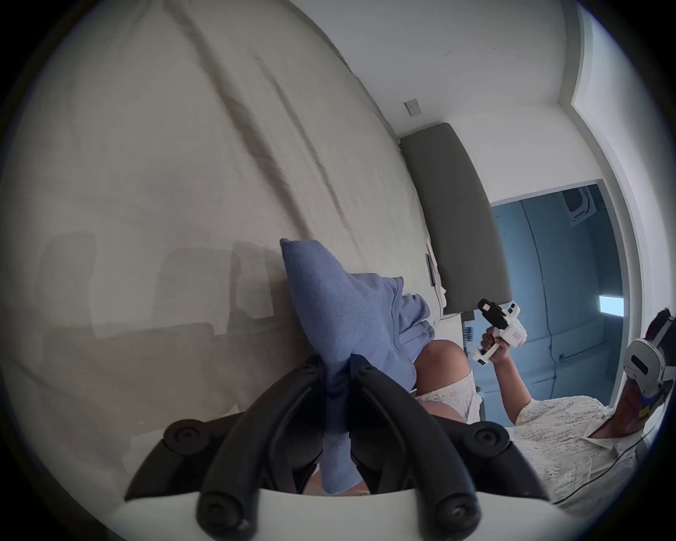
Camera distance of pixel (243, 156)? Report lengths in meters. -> 0.138 meters
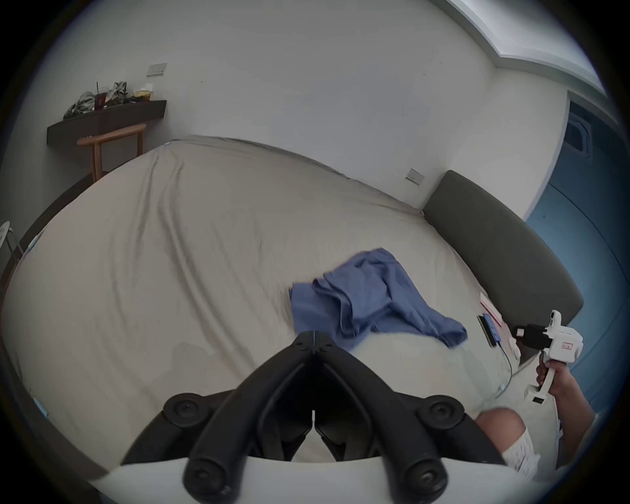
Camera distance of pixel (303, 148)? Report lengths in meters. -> 1.144 meters
